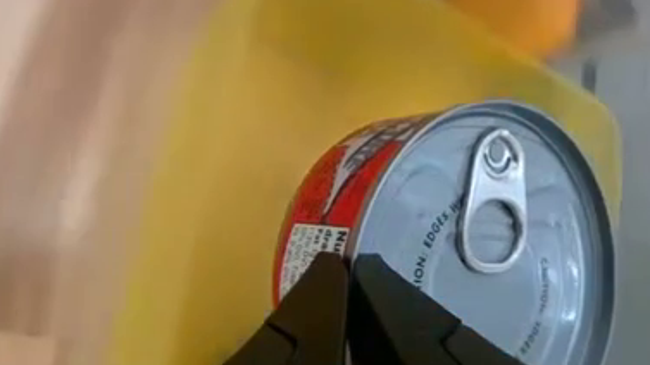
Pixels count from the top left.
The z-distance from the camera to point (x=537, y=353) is 6 inches.
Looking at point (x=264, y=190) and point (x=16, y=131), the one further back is point (x=264, y=190).
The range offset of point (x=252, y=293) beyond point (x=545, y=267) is 3 inches.
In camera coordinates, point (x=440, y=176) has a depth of 5 inches.
